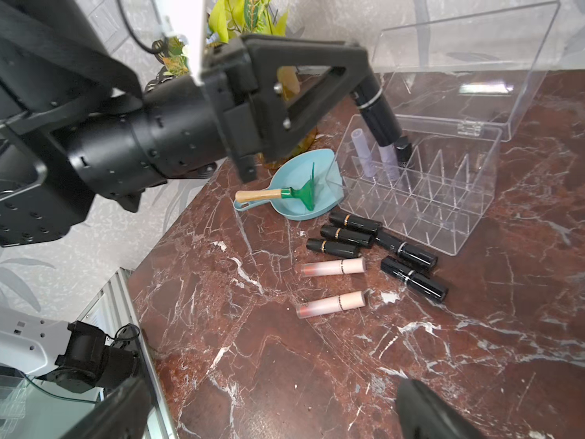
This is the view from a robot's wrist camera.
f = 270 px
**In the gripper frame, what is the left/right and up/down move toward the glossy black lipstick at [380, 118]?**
8.2 centimetres right, then 7.3 centimetres up

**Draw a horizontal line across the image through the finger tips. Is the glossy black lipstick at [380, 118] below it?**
no

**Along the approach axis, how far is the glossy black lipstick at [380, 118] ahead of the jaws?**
15.6 centimetres

